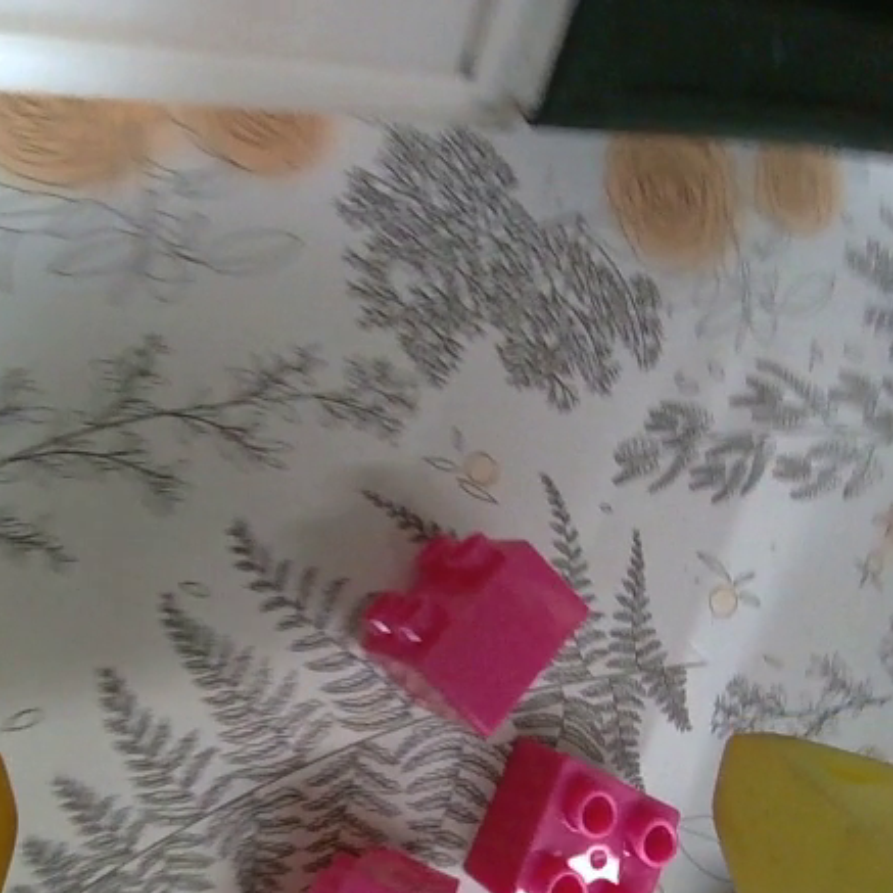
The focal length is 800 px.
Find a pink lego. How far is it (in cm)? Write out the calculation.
Pixel: (575, 847)
Endpoints: (489, 811), (656, 882)
Apparent span = √((656 − 489)² + (882 − 811)²) = 181 px
Physical span ≈ 3.6 cm
Distance = focal length × physical span / apparent span = 800 × 3.6 / 181 = 15.9 cm
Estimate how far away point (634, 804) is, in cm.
16.2
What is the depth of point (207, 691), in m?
0.157
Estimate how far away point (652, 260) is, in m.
0.197
